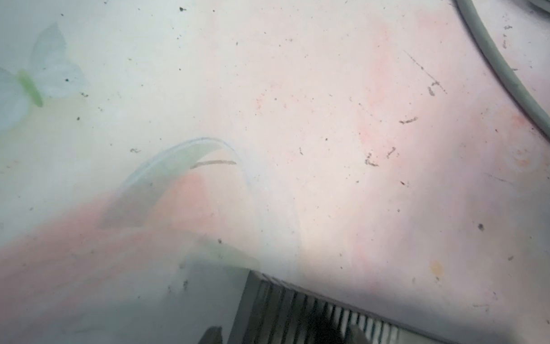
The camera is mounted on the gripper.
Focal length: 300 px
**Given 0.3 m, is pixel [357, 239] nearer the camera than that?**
Yes

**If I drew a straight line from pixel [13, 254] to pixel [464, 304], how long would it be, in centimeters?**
18.1 cm

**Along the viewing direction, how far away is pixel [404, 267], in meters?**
0.134 m

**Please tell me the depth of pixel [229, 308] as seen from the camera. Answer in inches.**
4.6 in

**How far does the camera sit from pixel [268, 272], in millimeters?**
122 mm

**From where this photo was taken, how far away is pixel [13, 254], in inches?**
4.2 in

